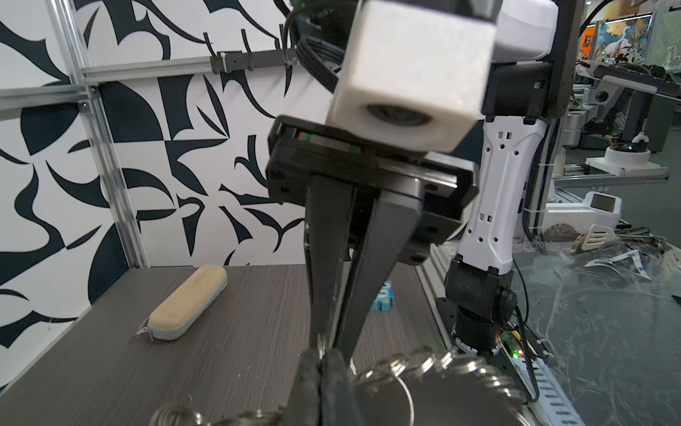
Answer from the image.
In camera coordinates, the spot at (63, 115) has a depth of 0.599 meters.
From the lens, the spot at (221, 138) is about 0.699 meters away.
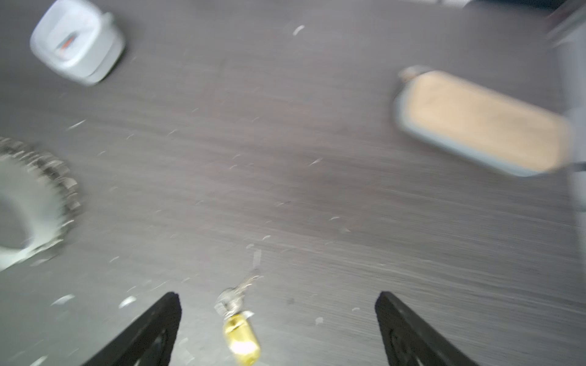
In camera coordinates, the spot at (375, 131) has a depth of 0.279 meters.
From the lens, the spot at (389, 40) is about 0.318 meters away.
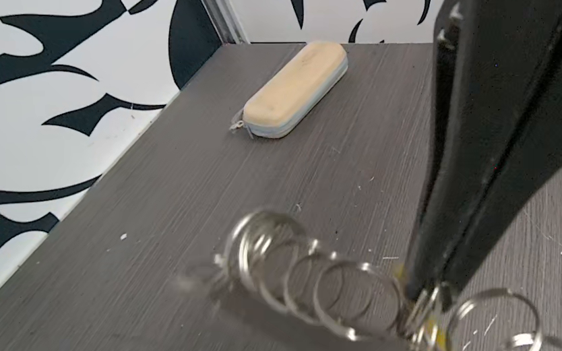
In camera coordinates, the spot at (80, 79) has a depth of 0.742 meters.
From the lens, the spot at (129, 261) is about 0.596 meters away.
